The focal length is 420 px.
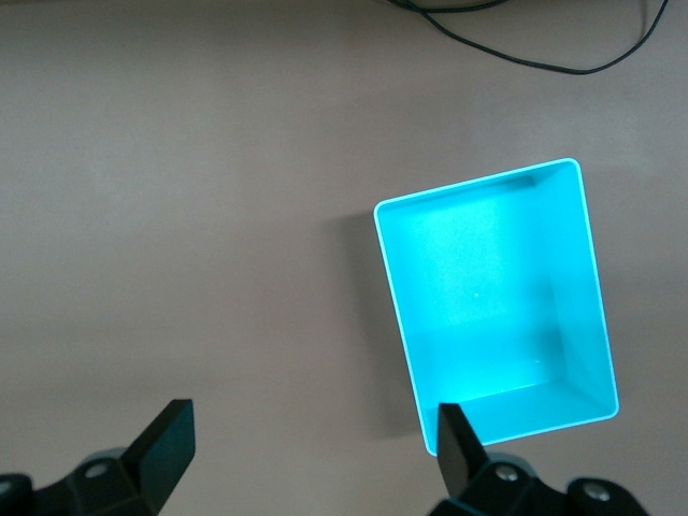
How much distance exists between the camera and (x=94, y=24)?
1.791 feet

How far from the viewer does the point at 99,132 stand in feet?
1.842

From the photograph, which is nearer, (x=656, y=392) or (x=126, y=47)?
(x=126, y=47)

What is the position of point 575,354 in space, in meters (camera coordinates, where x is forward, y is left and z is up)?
(0.563, -0.312, -0.129)

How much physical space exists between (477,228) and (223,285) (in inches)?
14.32

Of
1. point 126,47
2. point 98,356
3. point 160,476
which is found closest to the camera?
point 160,476

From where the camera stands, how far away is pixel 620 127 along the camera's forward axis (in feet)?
1.839

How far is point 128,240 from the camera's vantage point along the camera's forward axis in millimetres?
578

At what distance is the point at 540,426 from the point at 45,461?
0.701m

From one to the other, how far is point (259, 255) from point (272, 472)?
0.326 metres

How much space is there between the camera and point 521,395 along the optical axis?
58.2 cm

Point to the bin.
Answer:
[389, 259]

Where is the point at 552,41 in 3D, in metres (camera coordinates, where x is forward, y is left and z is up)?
(0.549, -0.274, 0.291)

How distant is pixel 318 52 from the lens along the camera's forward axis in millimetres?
550

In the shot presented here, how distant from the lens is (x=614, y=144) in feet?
1.847

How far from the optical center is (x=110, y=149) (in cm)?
56.4

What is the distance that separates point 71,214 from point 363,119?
0.425 m

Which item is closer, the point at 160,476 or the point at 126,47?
the point at 160,476
